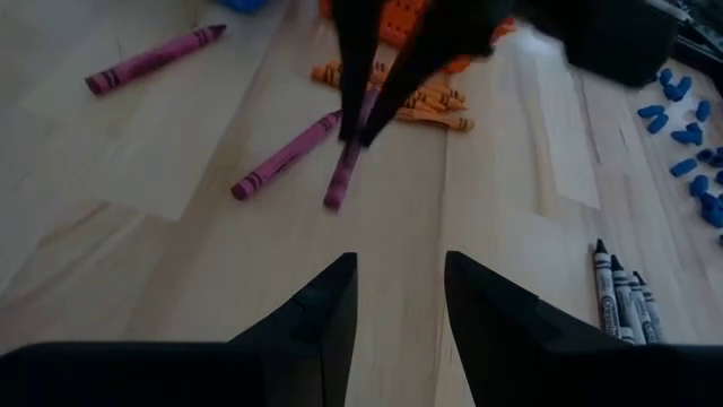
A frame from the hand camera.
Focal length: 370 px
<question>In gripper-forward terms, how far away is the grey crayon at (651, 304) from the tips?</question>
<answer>4.2 inches.</answer>
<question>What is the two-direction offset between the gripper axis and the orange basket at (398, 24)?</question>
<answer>Move the gripper 0.6 inches right and 3.4 inches up.</answer>
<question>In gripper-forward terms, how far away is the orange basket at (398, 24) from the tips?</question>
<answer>8.3 inches.</answer>
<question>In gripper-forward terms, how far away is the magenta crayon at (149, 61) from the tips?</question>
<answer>5.0 inches.</answer>
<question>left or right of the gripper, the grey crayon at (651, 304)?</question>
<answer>Right, no doubt.</answer>
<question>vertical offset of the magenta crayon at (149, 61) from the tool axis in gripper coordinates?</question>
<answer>It's 2.3 inches up.</answer>
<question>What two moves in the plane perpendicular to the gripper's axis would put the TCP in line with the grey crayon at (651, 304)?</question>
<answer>To line the gripper up with the grey crayon at (651, 304) in its own frame, it should move 7.0 inches right and 3.5 inches down.</answer>
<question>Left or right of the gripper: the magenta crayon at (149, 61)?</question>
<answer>I'd say left.</answer>
